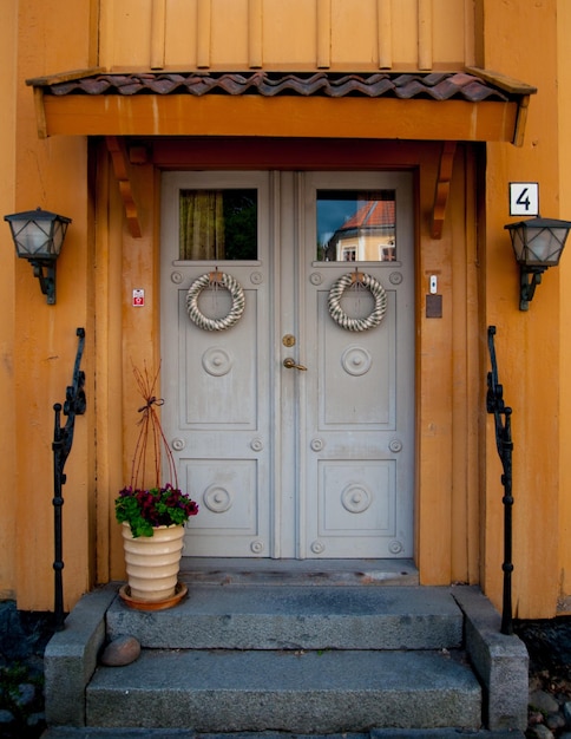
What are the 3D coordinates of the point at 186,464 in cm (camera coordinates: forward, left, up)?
(443, 66, -63)

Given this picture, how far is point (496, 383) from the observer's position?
3859mm

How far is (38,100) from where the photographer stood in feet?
11.2

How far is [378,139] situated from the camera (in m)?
4.23

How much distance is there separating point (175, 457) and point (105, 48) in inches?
104

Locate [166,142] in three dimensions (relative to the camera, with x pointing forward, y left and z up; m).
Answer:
(4.23, 0.75, 1.44)

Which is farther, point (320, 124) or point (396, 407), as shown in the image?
point (396, 407)

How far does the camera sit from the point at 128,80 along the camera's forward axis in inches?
141

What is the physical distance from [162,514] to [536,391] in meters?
2.33

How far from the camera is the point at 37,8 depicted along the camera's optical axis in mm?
4090

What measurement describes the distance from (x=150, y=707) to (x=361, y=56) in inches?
156

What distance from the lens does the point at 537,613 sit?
4.01 metres

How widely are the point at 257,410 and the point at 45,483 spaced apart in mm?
1397

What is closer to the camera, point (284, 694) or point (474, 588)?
point (284, 694)

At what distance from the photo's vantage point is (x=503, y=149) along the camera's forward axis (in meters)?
4.04

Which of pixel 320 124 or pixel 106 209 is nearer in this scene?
pixel 320 124

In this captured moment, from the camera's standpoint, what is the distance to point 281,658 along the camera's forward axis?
12.1 feet

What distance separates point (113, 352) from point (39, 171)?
1.19m

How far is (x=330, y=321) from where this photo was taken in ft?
14.5

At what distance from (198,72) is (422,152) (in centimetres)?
147

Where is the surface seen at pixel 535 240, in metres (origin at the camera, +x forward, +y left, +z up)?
(3.78, -1.42, 0.73)
